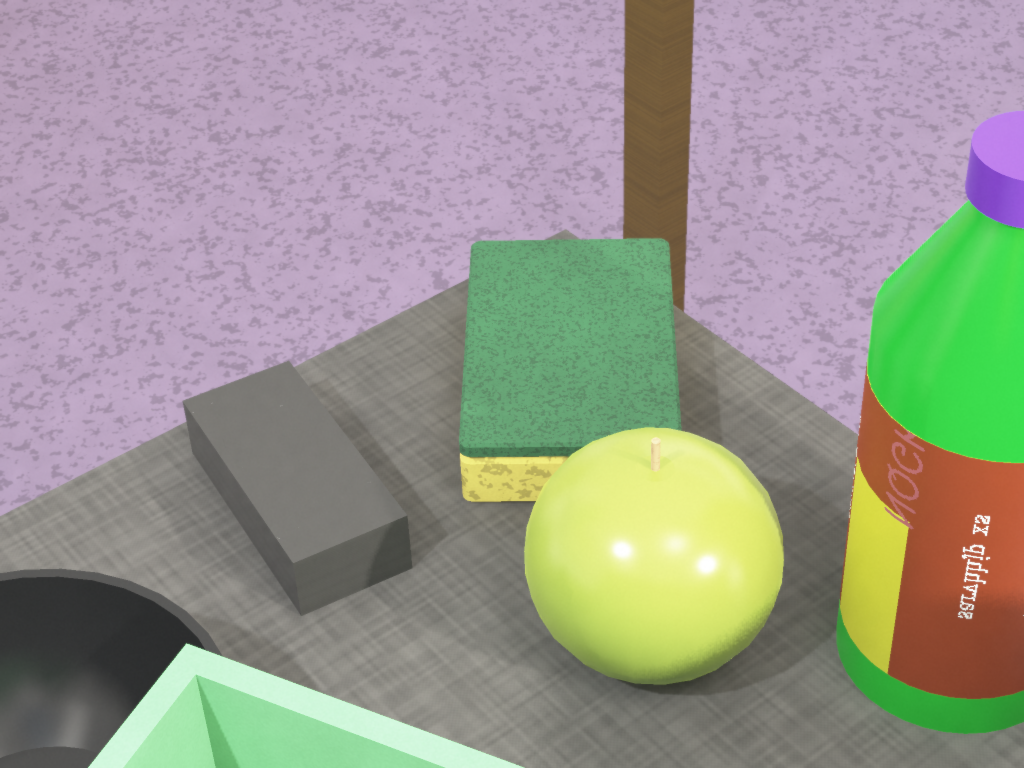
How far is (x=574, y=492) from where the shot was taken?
526mm

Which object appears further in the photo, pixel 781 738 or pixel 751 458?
pixel 751 458

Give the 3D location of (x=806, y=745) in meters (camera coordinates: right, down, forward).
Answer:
(0.082, 0.100, 0.535)

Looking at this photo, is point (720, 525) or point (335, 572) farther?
point (335, 572)

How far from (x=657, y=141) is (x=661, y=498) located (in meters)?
1.131

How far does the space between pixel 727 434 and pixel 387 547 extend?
124 millimetres

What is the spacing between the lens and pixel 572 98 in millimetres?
2238

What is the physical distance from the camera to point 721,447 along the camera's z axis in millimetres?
544

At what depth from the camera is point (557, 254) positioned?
0.666 m

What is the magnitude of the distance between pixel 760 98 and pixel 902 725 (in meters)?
1.747

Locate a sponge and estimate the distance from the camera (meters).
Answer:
[561, 356], 0.625 meters

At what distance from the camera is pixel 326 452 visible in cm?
59.9

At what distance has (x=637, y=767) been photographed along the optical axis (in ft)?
1.744

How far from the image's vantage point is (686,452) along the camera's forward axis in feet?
1.740

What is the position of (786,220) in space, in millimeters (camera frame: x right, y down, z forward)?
(291, -173, 2045)

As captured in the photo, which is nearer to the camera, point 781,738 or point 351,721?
point 351,721

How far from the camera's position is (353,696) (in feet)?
1.818

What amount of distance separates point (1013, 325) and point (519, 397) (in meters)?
0.195
